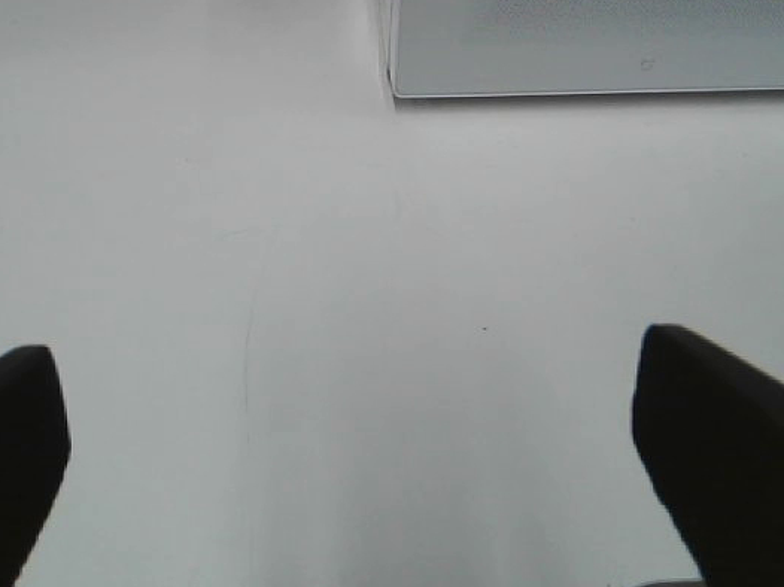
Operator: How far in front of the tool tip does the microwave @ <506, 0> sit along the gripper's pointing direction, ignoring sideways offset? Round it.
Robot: Roughly 38 centimetres
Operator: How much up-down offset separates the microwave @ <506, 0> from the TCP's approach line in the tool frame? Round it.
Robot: Up by 4 centimetres
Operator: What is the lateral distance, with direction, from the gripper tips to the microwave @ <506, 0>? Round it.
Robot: Right by 10 centimetres
